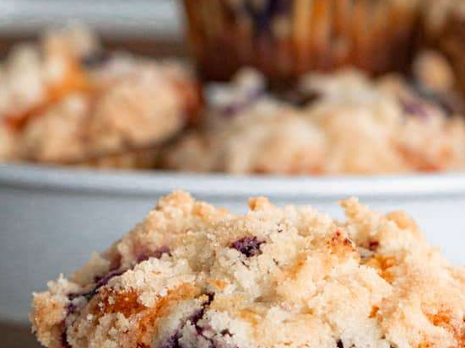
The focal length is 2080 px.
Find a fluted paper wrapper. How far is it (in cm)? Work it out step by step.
Pixel: (300, 14)
Opposite edges: (187, 16), (415, 13)
Size in the image = sqrt((415 - 187)**2 + (16 - 13)**2) = 228 px
True size ~ 6.5 cm
Distance = focal length * true size / size in the image = 2080 * 6.5 / 228 = 59.3 cm
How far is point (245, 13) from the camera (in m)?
0.588
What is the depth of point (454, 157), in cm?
54.1
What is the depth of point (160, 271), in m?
0.369
